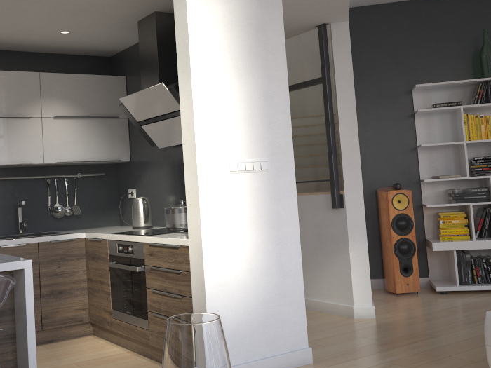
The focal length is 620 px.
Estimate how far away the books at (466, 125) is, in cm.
620.4
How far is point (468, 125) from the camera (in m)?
6.19
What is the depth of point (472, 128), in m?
6.18
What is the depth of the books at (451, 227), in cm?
620.2
